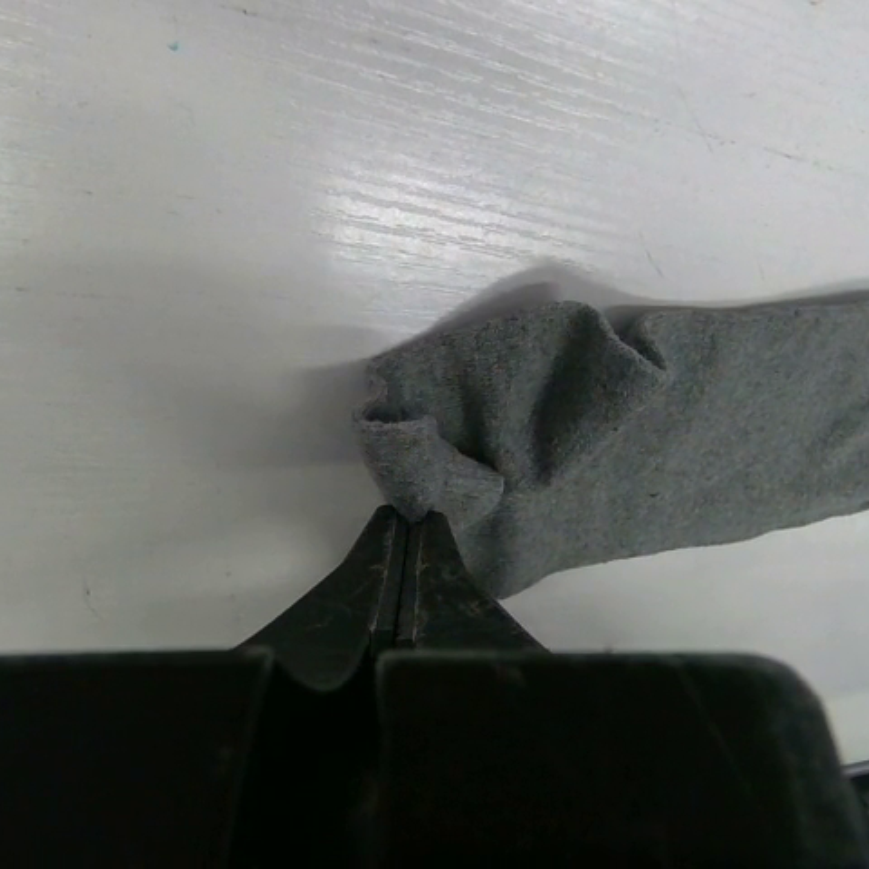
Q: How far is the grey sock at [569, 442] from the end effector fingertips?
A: approx. 4.1 cm
